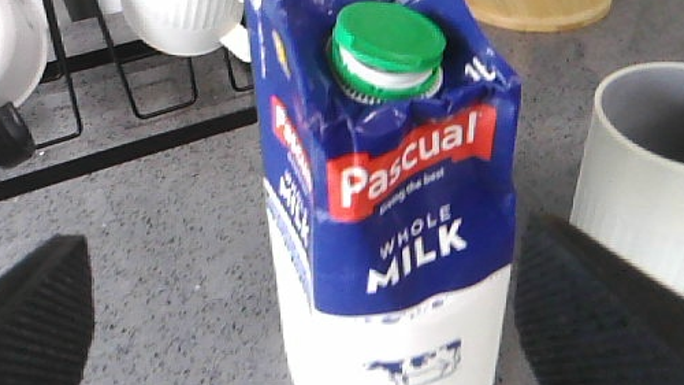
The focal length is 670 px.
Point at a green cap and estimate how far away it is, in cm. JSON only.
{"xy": [386, 48], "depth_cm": 17.3}
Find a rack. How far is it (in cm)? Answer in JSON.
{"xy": [112, 103], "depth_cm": 48.9}
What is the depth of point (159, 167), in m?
0.436
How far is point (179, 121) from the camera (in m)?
0.468
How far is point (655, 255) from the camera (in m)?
0.304
